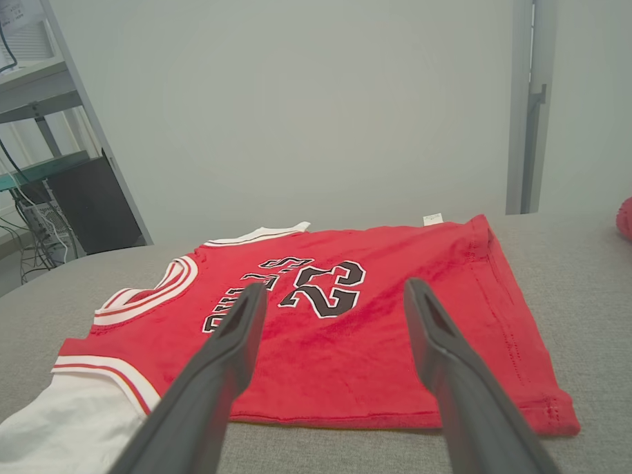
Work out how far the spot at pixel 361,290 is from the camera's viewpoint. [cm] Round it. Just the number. 33
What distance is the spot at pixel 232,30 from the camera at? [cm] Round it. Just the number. 72
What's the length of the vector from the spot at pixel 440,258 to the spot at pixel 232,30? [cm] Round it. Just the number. 65
